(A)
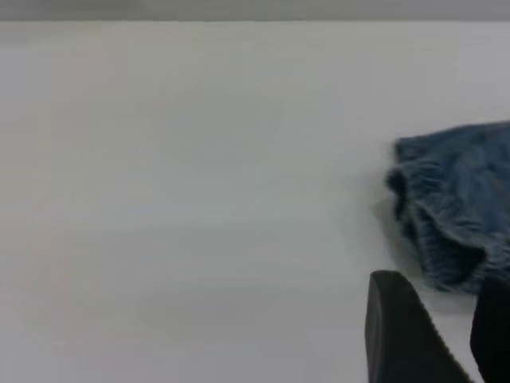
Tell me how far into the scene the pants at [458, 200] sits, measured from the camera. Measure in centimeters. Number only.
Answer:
50.6
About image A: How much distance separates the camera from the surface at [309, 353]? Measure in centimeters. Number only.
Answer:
42.9
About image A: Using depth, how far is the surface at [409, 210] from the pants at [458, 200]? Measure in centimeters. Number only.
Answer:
5.5
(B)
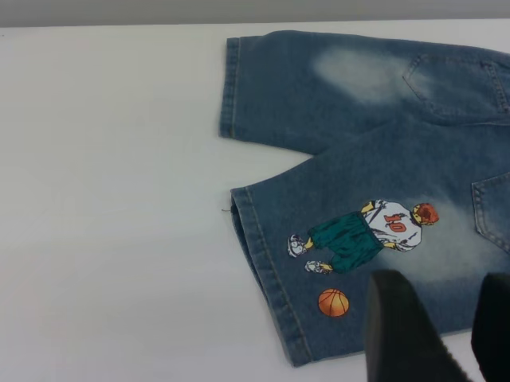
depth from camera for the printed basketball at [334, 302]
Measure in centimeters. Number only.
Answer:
45.4
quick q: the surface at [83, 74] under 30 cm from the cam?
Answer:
no
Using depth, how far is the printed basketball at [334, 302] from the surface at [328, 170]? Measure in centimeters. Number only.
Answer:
15.7
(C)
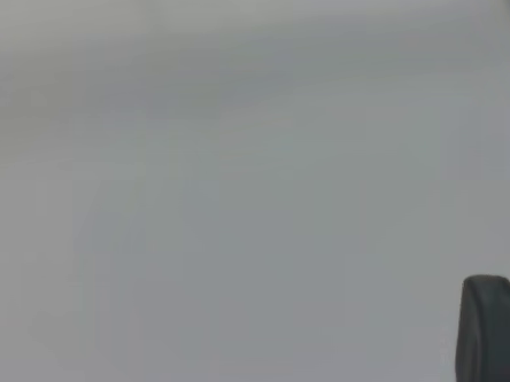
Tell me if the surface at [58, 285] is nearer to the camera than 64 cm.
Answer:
yes
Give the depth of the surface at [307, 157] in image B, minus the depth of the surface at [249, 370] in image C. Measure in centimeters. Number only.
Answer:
8.5
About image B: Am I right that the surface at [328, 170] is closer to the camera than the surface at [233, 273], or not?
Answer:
no
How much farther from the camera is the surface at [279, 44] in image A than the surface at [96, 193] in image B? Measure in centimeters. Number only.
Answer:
15.9
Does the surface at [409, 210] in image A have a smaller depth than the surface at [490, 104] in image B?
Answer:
yes
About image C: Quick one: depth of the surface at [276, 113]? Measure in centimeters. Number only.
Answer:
56.4
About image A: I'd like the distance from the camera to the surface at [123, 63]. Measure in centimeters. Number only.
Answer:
62.8
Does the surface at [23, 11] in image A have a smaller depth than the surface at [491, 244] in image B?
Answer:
no
